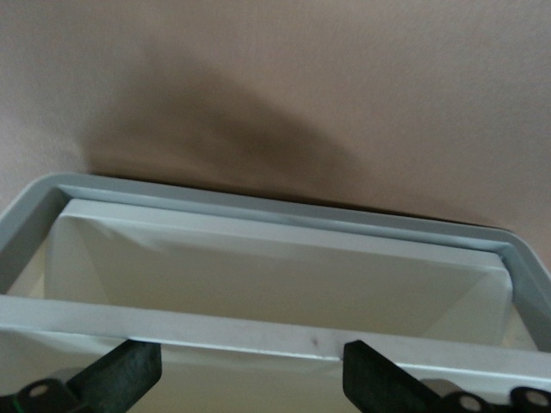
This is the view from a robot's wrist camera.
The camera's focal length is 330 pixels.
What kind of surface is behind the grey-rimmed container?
a plain tan or brownish surface
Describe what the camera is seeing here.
Two dark gripper fingers at the bottom edge in front of a pale container-like object with a grey rim and a light bar across it, against a tan surface with a shadow on it.
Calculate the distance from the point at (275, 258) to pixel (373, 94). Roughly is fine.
approximately 99mm
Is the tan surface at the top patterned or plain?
plain, no obvious pattern
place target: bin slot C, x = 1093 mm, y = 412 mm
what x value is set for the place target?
1093 mm
